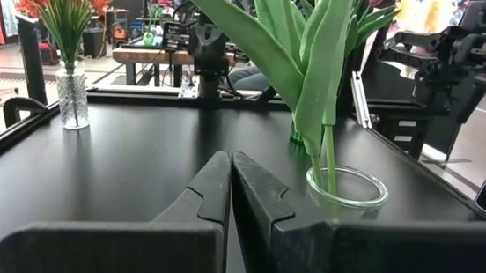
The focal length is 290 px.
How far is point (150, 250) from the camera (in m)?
0.04
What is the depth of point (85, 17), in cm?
53.7
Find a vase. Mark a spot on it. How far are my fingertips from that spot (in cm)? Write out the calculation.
Where the fingertips would meet: at (232, 166), depth ≈ 11.0 cm
Vase: at (69, 75), depth ≈ 56.0 cm
Forward = object depth - fingertip depth = 56.0 - 11.0 = 45.0 cm
Right of the fingertips ≈ -27.9 cm
Down from the fingertips ≈ -10.1 cm
Total distance = √(forward² + right² + down²) = √(45.0² + (-27.9)² + (-10.1)²) = 53.9 cm
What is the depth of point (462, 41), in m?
0.63
